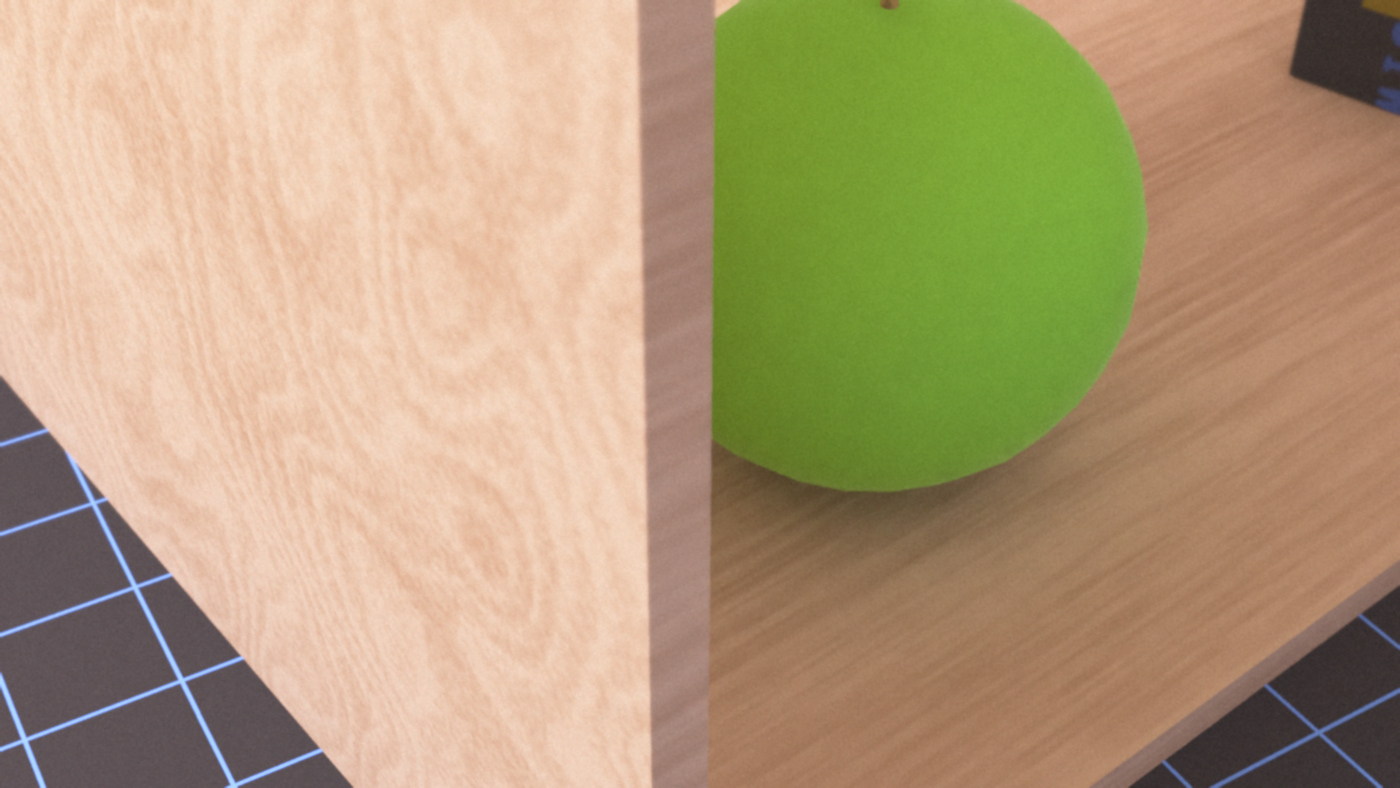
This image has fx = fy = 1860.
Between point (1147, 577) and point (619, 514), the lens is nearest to point (619, 514).
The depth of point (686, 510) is 150 mm.
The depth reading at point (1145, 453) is 287 mm.
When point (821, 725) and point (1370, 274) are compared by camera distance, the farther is point (1370, 274).
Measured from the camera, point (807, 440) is 250 mm away.
